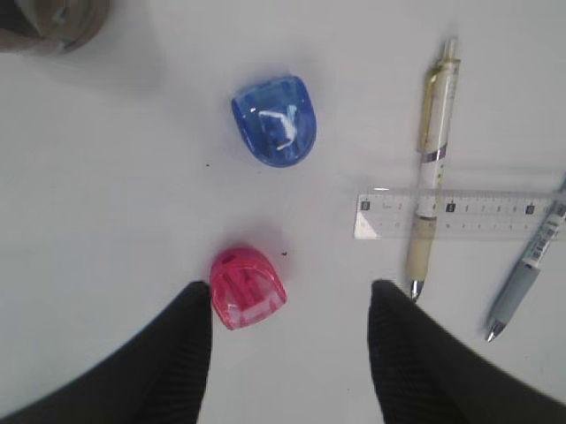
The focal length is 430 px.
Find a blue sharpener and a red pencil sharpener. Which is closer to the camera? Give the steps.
Blue sharpener: at (276, 119), depth: about 20.2 cm
Red pencil sharpener: at (248, 288), depth: about 22.6 cm
Depths: 20.2 < 22.6
Closer to the camera: blue sharpener
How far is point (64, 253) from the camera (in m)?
0.220
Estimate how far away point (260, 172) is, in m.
0.227
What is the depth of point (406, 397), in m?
0.092
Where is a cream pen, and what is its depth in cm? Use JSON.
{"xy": [429, 158], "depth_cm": 23.4}
